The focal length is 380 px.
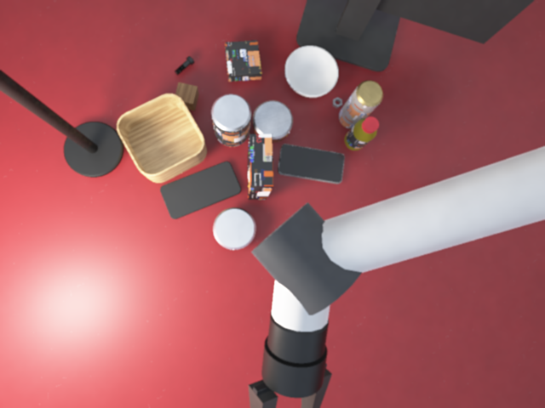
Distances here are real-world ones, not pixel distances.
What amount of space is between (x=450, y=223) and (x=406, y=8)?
0.602m

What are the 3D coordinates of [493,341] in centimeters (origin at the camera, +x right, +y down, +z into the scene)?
(47.1, 29.3, 80.8)

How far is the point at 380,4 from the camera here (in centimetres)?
77.3

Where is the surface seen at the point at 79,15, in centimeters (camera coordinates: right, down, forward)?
(-41.8, -40.9, 82.2)

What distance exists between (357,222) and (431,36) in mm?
729

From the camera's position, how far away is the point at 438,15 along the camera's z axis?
0.759m

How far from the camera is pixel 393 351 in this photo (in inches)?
30.96

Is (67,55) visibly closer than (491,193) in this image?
No

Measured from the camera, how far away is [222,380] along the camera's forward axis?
0.749m

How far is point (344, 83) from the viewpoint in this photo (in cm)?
85.7

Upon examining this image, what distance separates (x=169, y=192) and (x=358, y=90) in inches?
16.78

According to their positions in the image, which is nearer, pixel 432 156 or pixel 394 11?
pixel 394 11

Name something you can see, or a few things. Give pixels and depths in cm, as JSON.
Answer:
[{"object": "box", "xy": [260, 166], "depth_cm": 64.2}, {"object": "bottle", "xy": [361, 133], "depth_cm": 75.5}, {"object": "bin", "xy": [162, 138], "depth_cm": 79.9}]

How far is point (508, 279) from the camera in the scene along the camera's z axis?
2.723ft

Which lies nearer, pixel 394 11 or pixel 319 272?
pixel 319 272

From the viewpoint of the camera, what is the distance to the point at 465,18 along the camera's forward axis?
0.746 meters

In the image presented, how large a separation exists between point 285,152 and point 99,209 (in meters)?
0.402

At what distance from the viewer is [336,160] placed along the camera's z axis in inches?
32.37
